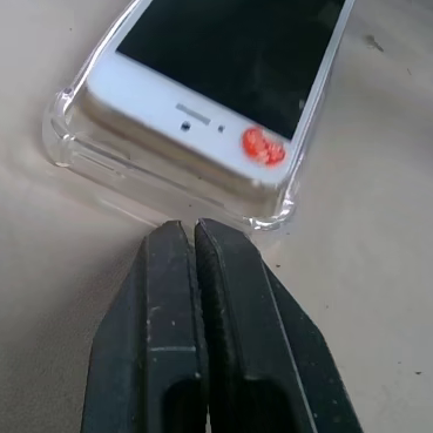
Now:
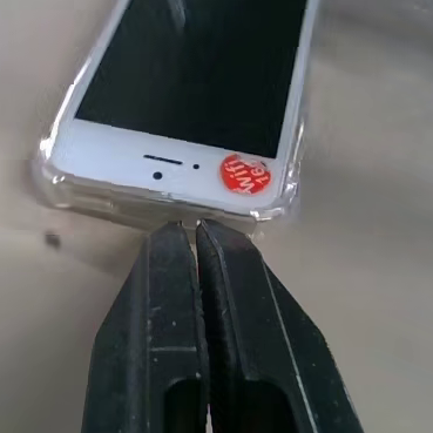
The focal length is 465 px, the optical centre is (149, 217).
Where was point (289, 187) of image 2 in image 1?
moved
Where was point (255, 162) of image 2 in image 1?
moved
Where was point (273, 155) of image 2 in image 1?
moved
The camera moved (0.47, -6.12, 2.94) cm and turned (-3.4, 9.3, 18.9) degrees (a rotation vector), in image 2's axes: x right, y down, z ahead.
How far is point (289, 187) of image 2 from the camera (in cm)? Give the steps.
Match in image 1: it moved, so can't triangulate
Estimated depth ≈ 10.9 cm
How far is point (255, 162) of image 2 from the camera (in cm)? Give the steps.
Match in image 1: it moved, so can't triangulate
Estimated depth ≈ 10.9 cm
